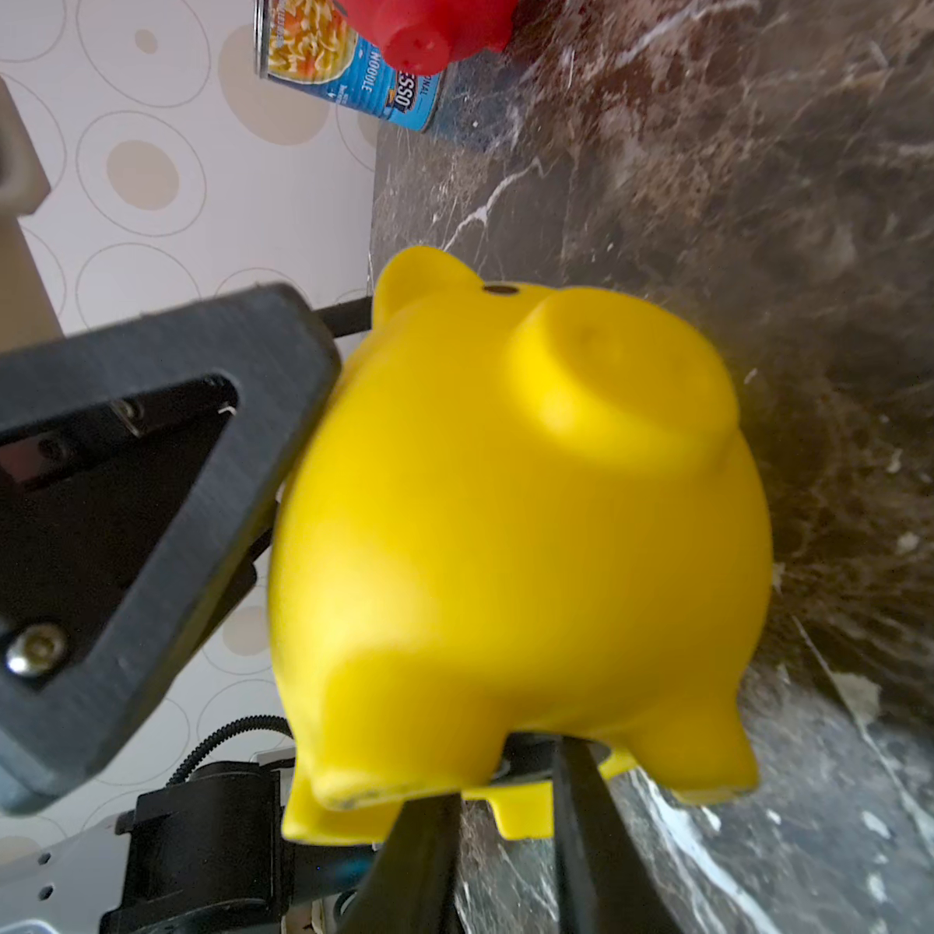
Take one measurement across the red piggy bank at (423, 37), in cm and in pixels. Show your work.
Real size ≈ 6.6 cm
Edges: (363, 37), (509, 37)
Apparent size = 509 - 363 = 146 px
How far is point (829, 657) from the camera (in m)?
0.11
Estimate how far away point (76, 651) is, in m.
0.09
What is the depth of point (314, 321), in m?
0.08
